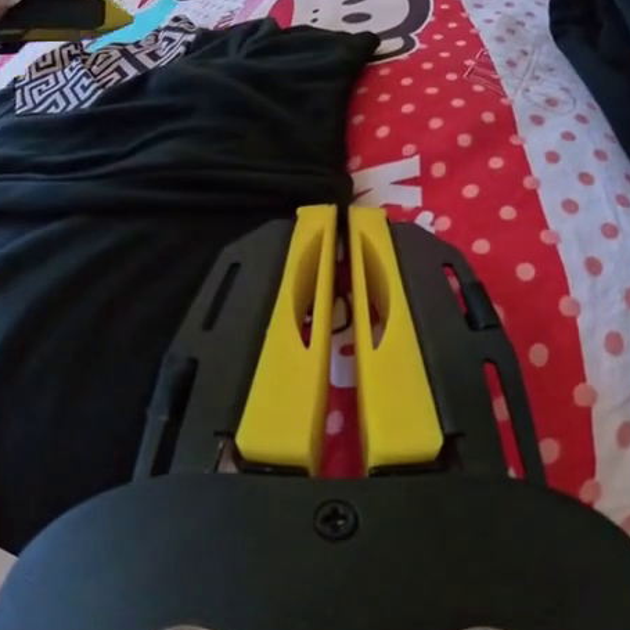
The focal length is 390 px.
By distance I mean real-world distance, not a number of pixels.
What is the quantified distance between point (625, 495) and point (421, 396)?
8.0cm

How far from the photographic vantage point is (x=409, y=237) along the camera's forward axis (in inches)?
3.98

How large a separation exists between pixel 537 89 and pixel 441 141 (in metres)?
0.075

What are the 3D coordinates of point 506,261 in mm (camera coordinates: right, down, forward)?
(63, -16, 118)

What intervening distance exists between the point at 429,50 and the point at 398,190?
12.1 centimetres

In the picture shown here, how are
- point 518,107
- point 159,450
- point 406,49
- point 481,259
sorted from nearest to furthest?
point 159,450, point 481,259, point 518,107, point 406,49

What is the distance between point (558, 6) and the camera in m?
0.161

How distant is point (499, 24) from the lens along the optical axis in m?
0.189

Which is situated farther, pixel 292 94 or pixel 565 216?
pixel 292 94

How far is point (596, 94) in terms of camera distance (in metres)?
0.146

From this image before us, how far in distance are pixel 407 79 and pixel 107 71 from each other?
253 millimetres

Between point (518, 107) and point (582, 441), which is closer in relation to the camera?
point (582, 441)

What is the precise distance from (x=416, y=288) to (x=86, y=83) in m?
0.313

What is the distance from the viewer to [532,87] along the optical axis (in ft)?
0.521

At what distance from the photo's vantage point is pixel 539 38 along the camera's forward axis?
0.586 feet

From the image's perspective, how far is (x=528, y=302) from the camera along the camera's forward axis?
4.38 inches

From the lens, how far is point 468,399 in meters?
0.069

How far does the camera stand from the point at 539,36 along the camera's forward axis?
179 millimetres

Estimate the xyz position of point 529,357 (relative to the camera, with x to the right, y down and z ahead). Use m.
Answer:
(0.063, 0.015, 0.105)

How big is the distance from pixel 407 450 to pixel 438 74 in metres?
0.192

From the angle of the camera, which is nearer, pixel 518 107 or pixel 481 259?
pixel 481 259

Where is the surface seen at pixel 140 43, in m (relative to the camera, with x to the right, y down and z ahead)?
(-0.166, -0.236, 0.274)

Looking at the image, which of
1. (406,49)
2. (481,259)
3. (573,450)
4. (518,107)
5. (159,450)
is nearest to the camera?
(159,450)
